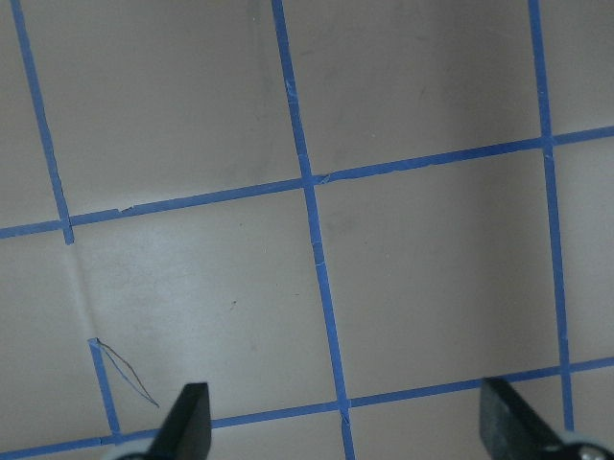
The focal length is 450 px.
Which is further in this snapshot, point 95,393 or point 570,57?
point 95,393

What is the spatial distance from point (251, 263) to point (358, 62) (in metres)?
0.222

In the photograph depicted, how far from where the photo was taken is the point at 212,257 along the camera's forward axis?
45.2 cm

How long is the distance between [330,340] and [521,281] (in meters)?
0.205

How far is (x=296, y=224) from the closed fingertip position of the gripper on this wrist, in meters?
0.295

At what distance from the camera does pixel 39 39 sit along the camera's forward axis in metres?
0.420

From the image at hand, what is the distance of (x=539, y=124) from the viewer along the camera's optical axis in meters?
0.434

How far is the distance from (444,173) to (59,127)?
0.379 m

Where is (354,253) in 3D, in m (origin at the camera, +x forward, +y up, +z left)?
(0.452, -0.024, -0.046)

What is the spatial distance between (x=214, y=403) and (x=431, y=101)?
382mm

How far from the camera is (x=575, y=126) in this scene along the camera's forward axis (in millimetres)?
435

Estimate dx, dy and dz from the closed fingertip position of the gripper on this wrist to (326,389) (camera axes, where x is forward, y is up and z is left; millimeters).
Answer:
(313, -112, -7)

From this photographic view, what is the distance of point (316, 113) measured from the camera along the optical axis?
1.416 feet

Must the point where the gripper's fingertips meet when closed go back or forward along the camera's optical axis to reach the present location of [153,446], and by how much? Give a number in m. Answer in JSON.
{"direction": "back", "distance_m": 0.049}

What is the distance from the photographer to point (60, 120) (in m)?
0.431

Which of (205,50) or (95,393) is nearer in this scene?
(205,50)

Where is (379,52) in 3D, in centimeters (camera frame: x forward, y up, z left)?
(42.4, 16.9, -6.7)

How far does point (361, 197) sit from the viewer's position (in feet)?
1.456

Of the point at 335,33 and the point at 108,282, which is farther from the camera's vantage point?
the point at 108,282

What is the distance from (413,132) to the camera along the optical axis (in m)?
0.435

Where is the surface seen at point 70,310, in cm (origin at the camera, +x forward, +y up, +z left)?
(45.8, -8.2, 24.5)

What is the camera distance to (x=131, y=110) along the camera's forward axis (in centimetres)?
43.0

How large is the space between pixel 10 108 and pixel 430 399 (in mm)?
516

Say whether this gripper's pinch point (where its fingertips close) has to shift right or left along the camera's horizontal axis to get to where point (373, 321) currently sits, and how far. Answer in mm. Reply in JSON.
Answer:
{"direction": "right", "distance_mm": 55}

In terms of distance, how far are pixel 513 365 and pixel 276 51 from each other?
401 mm
